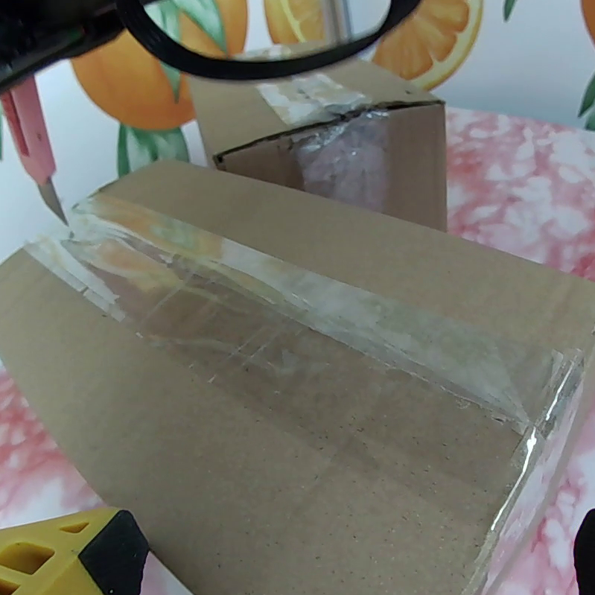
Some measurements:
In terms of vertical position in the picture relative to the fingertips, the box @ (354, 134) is further up.
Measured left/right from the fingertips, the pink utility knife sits 12 cm left.
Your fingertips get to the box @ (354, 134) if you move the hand 1 cm right, 4 cm up and 20 cm forward.
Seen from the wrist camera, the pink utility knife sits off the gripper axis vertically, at 8 cm up.
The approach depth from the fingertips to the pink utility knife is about 11 cm.
